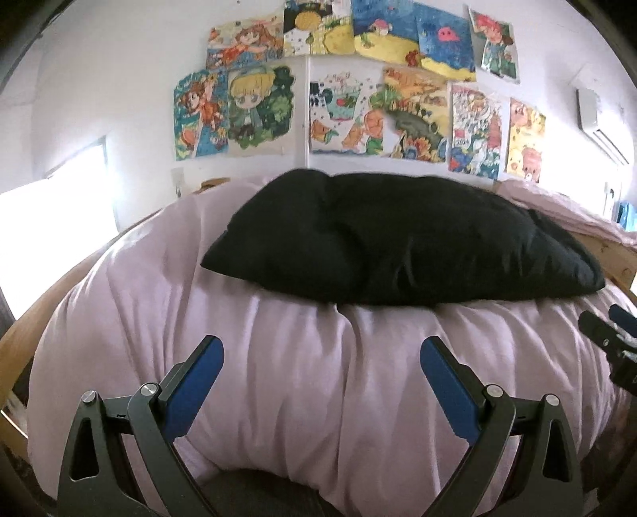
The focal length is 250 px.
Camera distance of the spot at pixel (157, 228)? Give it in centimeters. 27.2
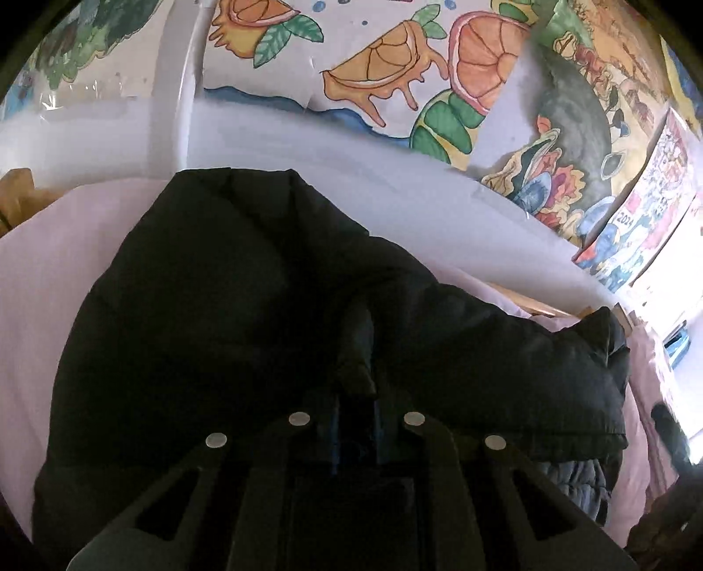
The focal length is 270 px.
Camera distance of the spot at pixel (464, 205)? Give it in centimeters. 26.5
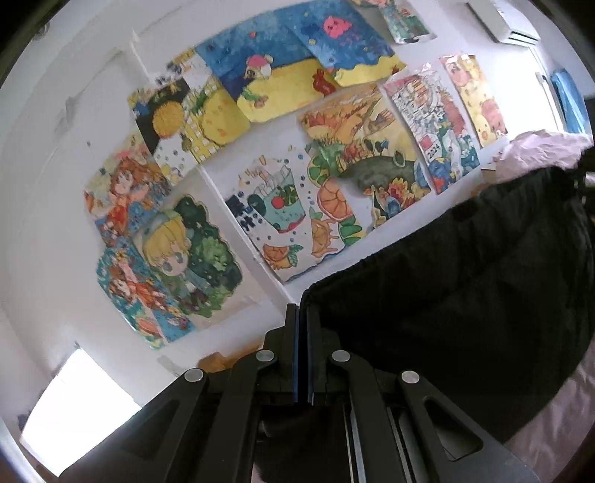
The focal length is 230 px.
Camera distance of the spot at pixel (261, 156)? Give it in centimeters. 50.5
